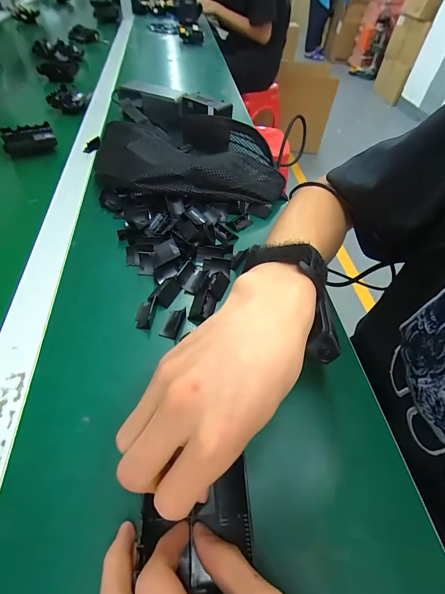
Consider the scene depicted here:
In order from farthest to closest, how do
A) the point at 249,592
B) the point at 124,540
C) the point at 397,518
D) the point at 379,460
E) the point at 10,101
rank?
the point at 10,101 → the point at 379,460 → the point at 397,518 → the point at 124,540 → the point at 249,592

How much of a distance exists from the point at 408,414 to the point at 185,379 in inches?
7.47

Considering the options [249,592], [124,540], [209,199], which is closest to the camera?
[249,592]

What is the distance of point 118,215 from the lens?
0.410 meters

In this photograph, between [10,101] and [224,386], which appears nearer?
[224,386]

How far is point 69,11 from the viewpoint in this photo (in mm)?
1344

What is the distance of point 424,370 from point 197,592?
20.4 centimetres

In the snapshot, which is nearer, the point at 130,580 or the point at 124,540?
the point at 130,580

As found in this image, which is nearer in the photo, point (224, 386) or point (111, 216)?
point (224, 386)

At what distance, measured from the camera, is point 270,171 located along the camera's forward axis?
435 millimetres

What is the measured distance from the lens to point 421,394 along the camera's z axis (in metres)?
0.221

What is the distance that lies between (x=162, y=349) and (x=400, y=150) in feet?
0.856

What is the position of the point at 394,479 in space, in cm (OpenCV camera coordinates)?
(14.0, 14.9, 24.6)

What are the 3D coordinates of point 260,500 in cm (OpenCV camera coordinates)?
(3.2, 17.5, 25.9)

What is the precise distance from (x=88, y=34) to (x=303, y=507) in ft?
4.412

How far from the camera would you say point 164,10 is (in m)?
1.267

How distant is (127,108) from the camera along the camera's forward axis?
1.755ft

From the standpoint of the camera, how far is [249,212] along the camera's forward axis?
0.426 metres

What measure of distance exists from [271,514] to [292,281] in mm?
197

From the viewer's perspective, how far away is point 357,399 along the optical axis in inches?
11.08

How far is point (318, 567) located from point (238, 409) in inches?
6.86

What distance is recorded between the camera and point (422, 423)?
225 mm

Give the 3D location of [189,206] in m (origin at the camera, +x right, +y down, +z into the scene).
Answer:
(-0.046, -0.123, 0.415)
